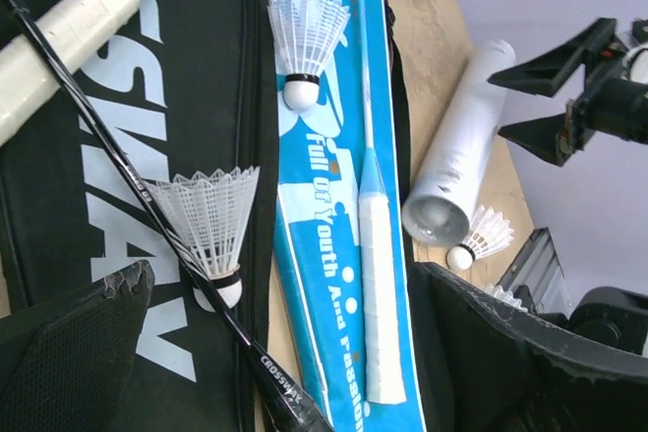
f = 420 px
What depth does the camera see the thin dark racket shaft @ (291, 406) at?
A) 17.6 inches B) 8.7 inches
B) 8.7 inches

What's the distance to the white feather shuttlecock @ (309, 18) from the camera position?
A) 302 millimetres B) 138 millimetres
A) 302 millimetres

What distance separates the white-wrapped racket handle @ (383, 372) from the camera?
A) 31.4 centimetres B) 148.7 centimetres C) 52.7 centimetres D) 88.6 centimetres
A) 31.4 centimetres

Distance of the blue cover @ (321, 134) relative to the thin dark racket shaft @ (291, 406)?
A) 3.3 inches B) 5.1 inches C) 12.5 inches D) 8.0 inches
D) 8.0 inches

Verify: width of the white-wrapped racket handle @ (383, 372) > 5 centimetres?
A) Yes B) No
B) No

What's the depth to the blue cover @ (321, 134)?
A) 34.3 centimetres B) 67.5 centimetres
A) 34.3 centimetres

